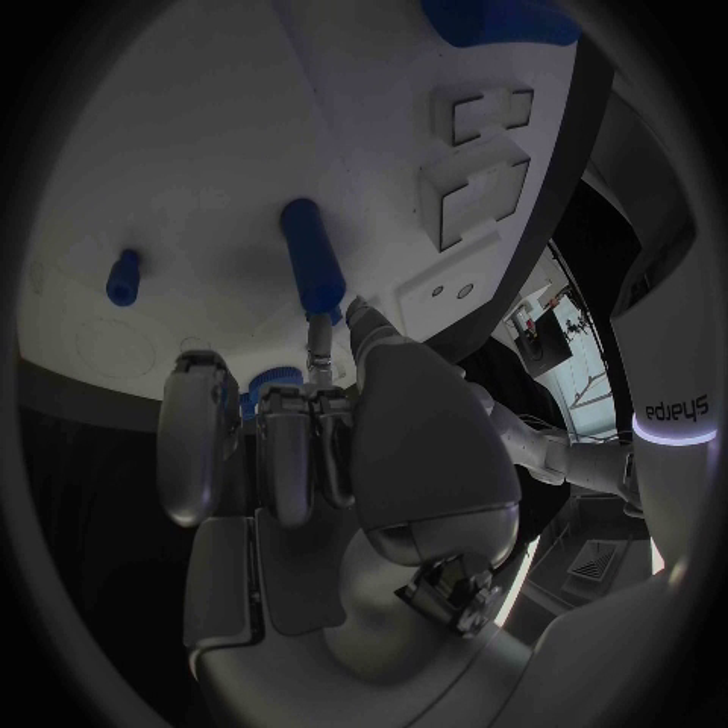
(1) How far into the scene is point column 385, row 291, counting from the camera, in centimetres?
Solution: The camera is 17.2 centimetres from point column 385, row 291.
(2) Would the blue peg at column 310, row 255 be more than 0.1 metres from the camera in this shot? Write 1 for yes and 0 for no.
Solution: 0
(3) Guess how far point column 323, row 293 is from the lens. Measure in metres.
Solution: Estimated at 0.064 metres.
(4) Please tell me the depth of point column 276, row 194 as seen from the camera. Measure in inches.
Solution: About 2.5 inches.
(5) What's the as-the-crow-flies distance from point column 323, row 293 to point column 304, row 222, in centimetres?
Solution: It comes to 2.6 centimetres.
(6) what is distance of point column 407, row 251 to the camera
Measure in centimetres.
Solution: Its depth is about 14.0 centimetres.
